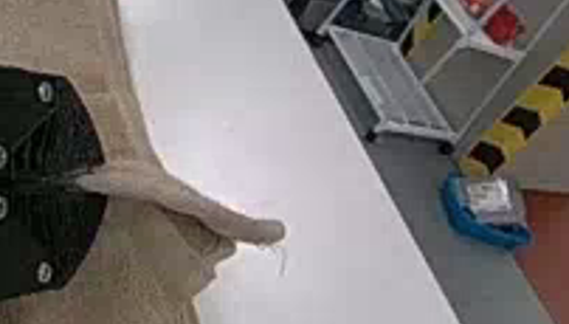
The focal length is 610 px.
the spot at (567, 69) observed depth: 1.99 m.
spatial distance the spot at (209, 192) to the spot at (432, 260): 1.58 m.
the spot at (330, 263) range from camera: 0.38 m.
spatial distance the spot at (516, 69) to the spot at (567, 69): 0.18 m.
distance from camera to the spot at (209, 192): 0.37 m.
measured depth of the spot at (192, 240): 0.29 m.
